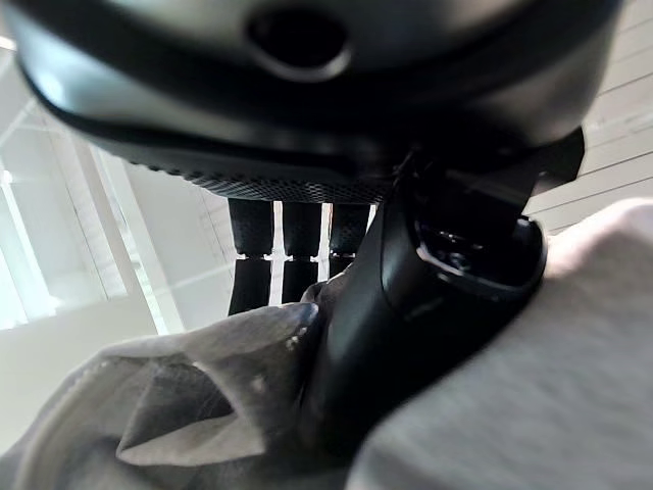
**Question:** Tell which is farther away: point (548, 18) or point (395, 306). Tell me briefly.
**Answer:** Probably point (395, 306).

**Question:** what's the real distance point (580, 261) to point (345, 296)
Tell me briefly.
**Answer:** About 0.051 m, straight-line.

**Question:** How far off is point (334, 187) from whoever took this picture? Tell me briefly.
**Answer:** That's 0.088 m.

